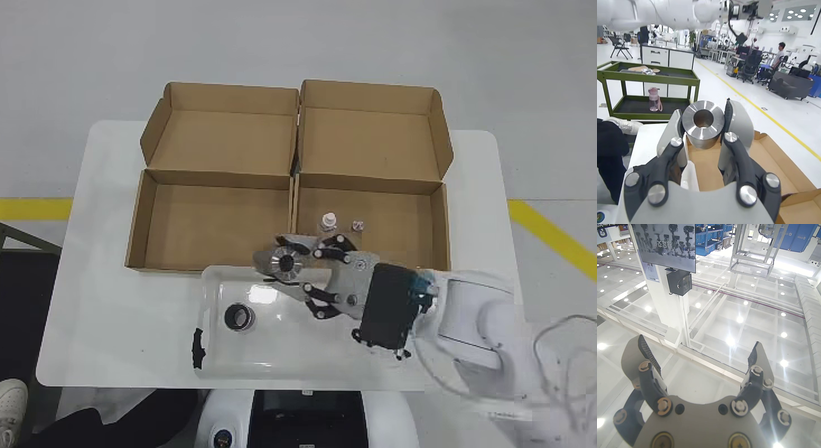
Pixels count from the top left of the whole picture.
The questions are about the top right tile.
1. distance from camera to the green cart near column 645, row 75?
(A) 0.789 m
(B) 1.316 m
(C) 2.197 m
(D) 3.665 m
(A)
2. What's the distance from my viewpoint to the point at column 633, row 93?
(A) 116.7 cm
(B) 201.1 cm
(B)
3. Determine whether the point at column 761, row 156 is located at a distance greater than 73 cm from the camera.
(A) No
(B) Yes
(A)
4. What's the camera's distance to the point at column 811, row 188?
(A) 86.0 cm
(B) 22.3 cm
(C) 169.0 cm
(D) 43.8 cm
(D)
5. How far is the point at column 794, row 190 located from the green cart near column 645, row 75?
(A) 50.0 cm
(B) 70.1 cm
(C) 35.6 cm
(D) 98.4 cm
(D)
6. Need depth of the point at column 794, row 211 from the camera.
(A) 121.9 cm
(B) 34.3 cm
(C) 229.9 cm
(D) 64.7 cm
(B)
